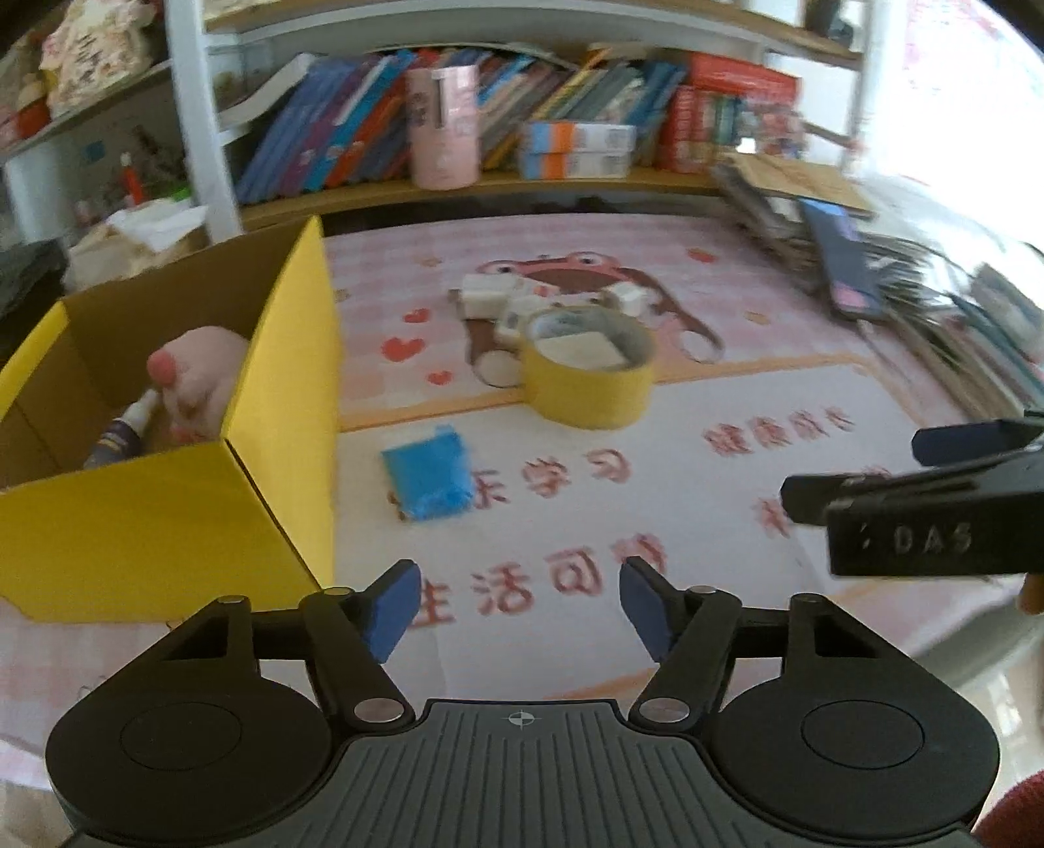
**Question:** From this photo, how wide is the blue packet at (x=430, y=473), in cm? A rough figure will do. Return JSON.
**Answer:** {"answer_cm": 5}

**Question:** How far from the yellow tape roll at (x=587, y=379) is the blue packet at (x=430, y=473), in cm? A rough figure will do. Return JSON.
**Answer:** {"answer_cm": 11}

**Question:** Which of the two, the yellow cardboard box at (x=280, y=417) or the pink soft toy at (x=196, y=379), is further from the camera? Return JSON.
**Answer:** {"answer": "pink soft toy"}

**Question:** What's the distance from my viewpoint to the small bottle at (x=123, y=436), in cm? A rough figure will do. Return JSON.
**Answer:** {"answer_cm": 26}

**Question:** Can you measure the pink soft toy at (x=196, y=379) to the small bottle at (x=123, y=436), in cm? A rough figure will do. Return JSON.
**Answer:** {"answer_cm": 10}

